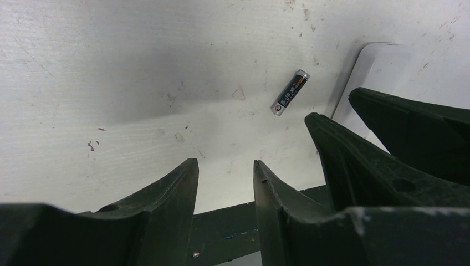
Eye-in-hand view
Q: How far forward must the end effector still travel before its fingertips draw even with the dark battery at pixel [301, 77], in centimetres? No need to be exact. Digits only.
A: 8
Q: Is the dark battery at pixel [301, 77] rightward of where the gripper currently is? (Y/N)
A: Y
